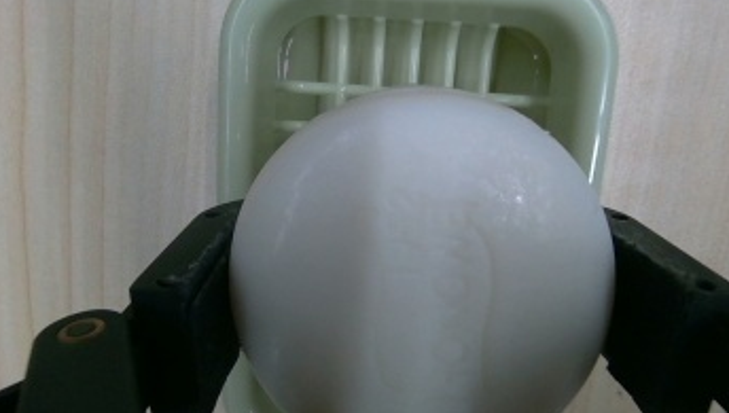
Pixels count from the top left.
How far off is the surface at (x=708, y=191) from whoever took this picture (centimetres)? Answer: 13.1cm
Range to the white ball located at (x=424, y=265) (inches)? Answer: 2.6in
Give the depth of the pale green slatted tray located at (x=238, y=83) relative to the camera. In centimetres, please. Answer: 10.1cm
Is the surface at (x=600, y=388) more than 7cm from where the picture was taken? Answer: yes
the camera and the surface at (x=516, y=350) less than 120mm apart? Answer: yes
